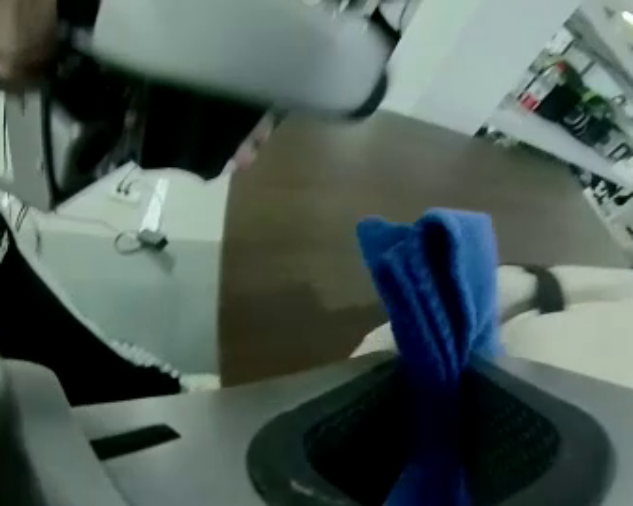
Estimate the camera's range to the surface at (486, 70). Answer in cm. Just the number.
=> 44.6
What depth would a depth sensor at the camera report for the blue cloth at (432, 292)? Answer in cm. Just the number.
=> 8.1
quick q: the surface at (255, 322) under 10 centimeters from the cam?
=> nope
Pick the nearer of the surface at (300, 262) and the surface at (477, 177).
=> surface at (300, 262)
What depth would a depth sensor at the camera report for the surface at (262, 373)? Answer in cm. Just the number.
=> 20.6
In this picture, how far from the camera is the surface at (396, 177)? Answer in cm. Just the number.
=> 33.3
